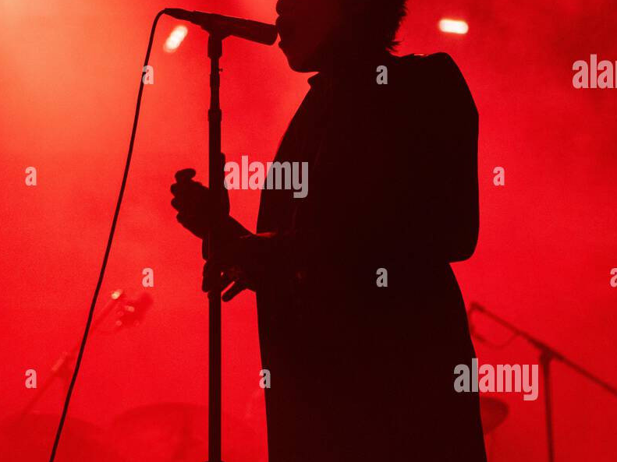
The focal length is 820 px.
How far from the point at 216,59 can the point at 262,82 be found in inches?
96.1

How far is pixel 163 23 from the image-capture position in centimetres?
399

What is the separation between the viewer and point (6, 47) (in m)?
3.89

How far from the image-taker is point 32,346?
12.5 ft

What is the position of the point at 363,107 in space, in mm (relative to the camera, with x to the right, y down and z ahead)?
(114, -255, 1697)

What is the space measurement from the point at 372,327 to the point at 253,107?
2674 millimetres

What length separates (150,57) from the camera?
3.94 metres

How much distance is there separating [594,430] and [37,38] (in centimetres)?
324

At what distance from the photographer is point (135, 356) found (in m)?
3.92

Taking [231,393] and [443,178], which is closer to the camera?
[443,178]

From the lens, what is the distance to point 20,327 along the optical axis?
382cm

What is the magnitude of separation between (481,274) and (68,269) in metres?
1.98

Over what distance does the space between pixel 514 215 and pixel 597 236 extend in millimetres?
389

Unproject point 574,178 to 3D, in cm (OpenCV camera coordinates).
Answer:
(127, -25, 397)

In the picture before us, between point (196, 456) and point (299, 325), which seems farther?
point (196, 456)

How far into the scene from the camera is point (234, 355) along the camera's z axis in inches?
157

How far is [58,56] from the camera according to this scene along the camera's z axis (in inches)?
155

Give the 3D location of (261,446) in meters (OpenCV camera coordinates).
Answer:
(-0.20, 0.93, 3.57)

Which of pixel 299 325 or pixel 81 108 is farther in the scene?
pixel 81 108

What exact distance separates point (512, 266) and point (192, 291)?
1.55m

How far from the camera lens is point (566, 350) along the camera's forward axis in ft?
12.8
